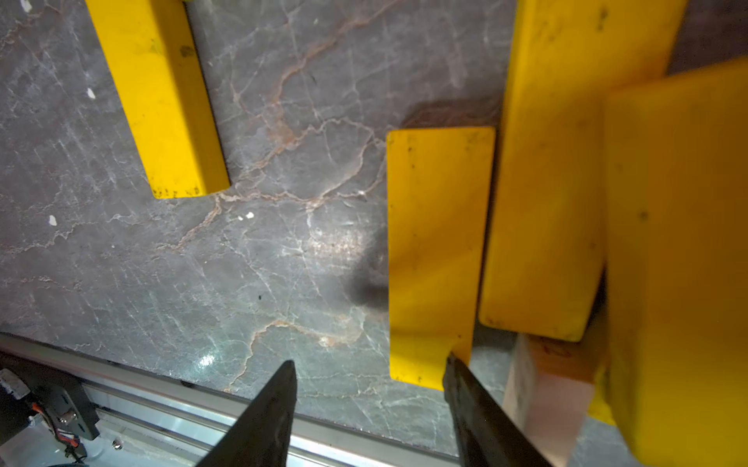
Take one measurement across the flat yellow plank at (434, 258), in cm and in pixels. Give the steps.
Actual size ≈ 2.8 cm
Edges: (388, 258), (481, 258)
Size in the image = 481 - 388 = 93 px
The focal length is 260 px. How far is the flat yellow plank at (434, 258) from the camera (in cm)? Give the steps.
Distance from the camera = focal length × actual size / size in the image = 260 × 2.8 / 93 = 7.8 cm
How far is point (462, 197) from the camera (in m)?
0.074
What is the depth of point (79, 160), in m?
0.144
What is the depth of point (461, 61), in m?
0.078
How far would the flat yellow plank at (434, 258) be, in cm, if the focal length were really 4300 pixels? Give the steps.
Distance from the camera = focal length × actual size / size in the image = 4300 × 2.8 / 93 = 129.5 cm
